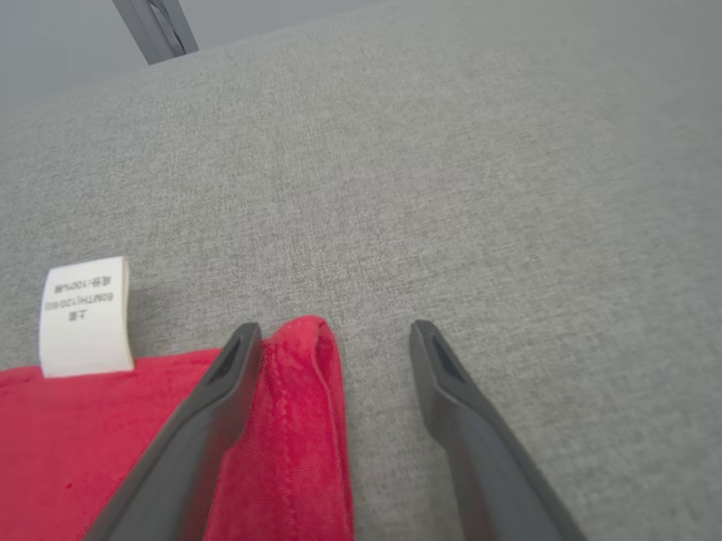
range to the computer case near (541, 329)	not in this picture
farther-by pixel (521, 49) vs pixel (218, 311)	7 centimetres
